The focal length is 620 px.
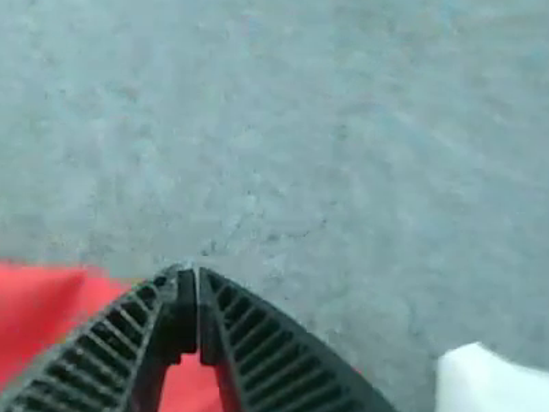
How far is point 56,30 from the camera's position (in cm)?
26.1

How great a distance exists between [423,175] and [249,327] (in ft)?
0.518

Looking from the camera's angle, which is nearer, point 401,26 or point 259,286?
point 259,286

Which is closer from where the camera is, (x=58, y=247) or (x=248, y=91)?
(x=58, y=247)

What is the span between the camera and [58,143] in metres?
0.235

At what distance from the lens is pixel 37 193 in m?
0.224

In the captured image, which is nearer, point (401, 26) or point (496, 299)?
point (496, 299)

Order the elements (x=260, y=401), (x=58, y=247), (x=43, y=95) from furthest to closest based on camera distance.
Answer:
(x=43, y=95) → (x=58, y=247) → (x=260, y=401)

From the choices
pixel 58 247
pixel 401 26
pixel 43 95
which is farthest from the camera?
pixel 401 26

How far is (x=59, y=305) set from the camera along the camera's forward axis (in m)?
0.199

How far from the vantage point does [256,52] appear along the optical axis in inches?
10.79

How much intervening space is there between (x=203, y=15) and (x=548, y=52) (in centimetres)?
16.3

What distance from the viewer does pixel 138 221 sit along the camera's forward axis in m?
0.226

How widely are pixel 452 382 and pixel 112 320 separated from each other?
5.00 inches

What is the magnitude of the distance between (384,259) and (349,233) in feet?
0.052

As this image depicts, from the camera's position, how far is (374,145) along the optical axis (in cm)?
26.2

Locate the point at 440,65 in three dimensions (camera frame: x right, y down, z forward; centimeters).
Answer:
(7.5, -6.4, 28.9)

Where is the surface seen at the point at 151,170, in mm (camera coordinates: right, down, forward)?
(-47, -14, 237)

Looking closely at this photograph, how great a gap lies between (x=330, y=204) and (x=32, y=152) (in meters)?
0.116

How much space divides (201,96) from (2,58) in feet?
0.273

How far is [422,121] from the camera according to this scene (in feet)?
0.894

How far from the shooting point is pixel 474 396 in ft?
0.646

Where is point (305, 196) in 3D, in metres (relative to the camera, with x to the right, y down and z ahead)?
(0.012, -0.004, 0.244)
